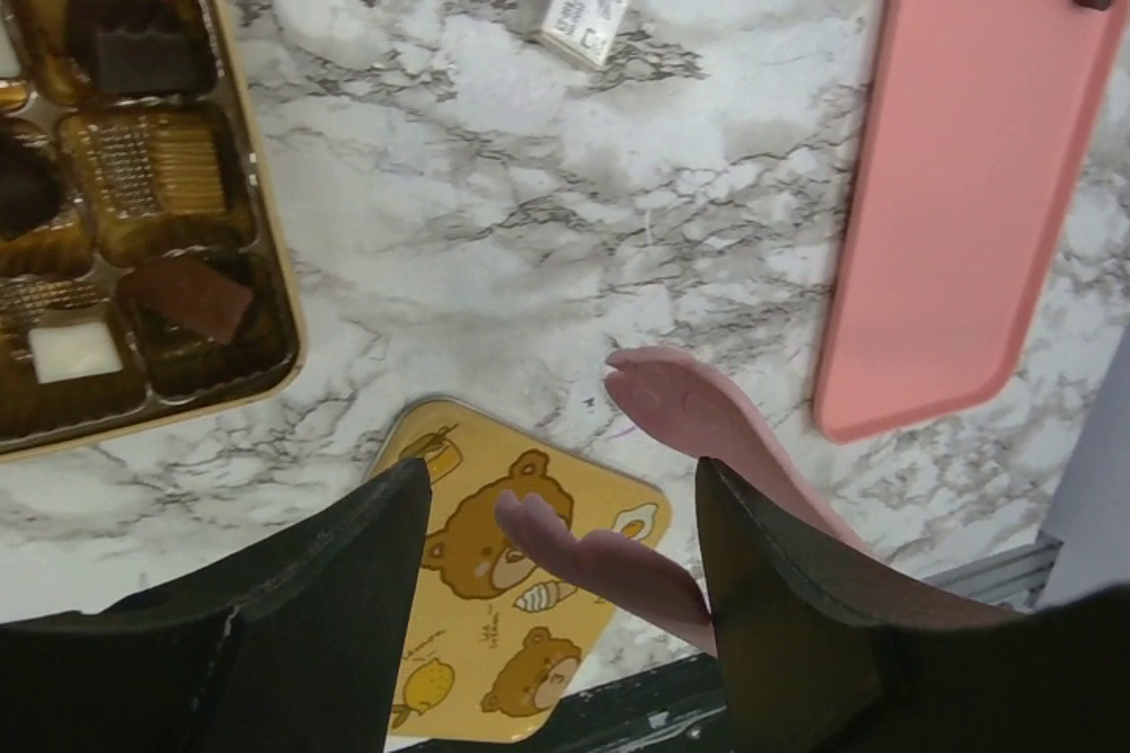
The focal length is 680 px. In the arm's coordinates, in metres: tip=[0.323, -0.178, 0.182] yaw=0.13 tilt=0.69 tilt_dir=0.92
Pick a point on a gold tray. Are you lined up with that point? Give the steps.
Gold tray: at (140, 152)
Spot straight below the gripper: (370, 294)
Gap right in the image ≈ -0.069 m
Gap up in the image ≈ 0.060 m
Image right, in the arm's axes = (cos(yaw), sin(yaw)) = (cos(0.13), sin(0.13)) = (0.992, 0.130)
Image up, in the arm's axes = (-sin(yaw), cos(yaw)) = (-0.130, 0.992)
Move = gap right · image right + gap up · image up = -0.069 · (0.992, 0.130) + 0.060 · (-0.130, 0.992) = (-0.076, 0.051) m
New position = tip + move = (0.323, -0.178) + (-0.076, 0.051) = (0.247, -0.127) m
Length of the move = √((-0.076)² + 0.051²) = 0.092 m
Lined up (within 0.02 m)? 0.092 ≥ 0.02, so no
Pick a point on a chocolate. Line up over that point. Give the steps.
Chocolate: at (7, 181)
Spot straight below the gripper: (370, 294)
Gap right in the image ≈ -0.102 m
Gap up in the image ≈ 0.054 m
Image right, in the arm's axes = (cos(yaw), sin(yaw)) = (cos(0.13), sin(0.13)) = (0.992, 0.130)
Image up, in the arm's axes = (-sin(yaw), cos(yaw)) = (-0.130, 0.992)
Move = gap right · image right + gap up · image up = -0.102 · (0.992, 0.130) + 0.054 · (-0.130, 0.992) = (-0.108, 0.040) m
New position = tip + move = (0.323, -0.178) + (-0.108, 0.040) = (0.215, -0.138) m
Length of the move = √((-0.108)² + 0.040²) = 0.115 m
Lined up already (within 0.02 m)? 0.115 ≥ 0.02, so no
